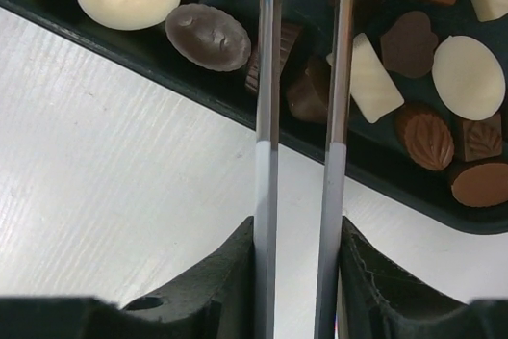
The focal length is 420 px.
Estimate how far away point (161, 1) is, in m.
0.168
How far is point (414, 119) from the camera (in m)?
0.190
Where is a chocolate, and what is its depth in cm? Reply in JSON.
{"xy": [208, 36], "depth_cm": 17.2}
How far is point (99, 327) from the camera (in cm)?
3.5
